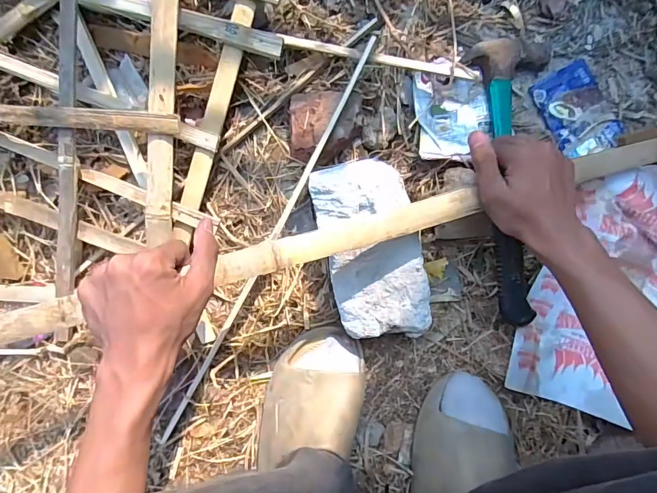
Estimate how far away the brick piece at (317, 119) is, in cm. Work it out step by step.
Opposite edges: (324, 91), (324, 164)
Physical span ~ 8.6 cm
Span in the image = 164 - 91 = 73 px
Focal length ~ 410 px
Depth = focal length * physical span / span in the image = 410 * 8.6 / 73 = 48.3 cm
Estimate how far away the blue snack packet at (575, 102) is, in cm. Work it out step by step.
Opposite edges: (552, 71), (598, 151)
Physical span ~ 11.3 cm
Span in the image = sqrt((598 - 552)**2 + (151 - 71)**2) = 92 px
Depth = focal length * physical span / span in the image = 410 * 11.3 / 92 = 50.4 cm
